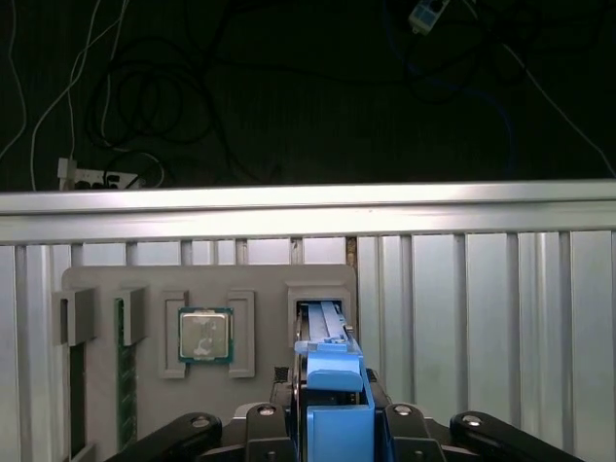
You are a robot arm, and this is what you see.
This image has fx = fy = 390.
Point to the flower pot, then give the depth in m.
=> No flower pot in this image
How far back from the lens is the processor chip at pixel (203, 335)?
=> About 0.257 m
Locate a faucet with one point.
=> Not in view
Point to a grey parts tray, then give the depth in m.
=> (260, 280), 0.270 m
